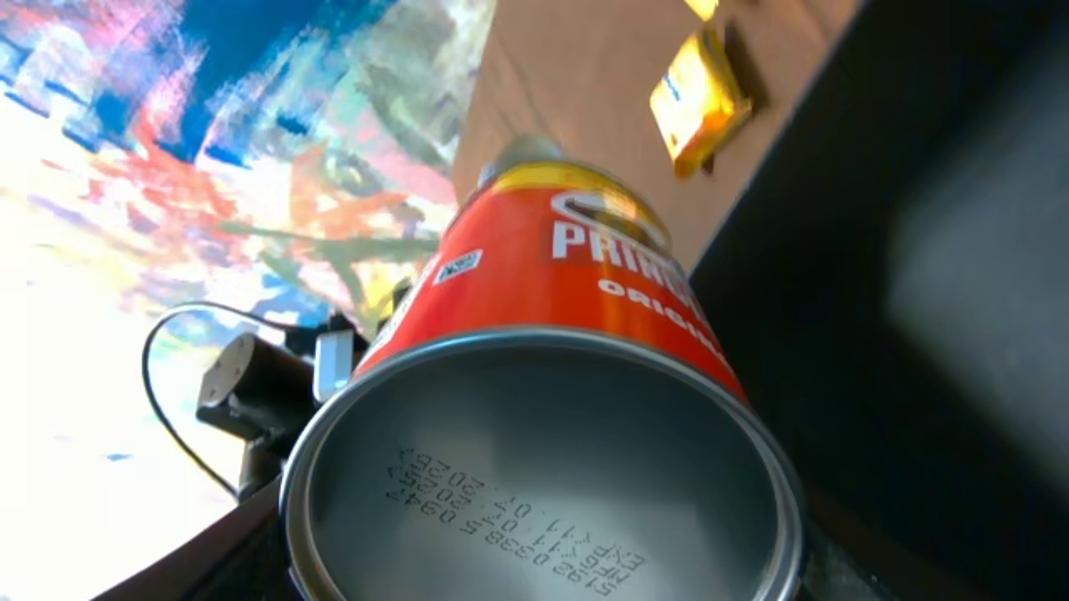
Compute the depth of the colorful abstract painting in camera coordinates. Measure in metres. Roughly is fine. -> 1.13 m.
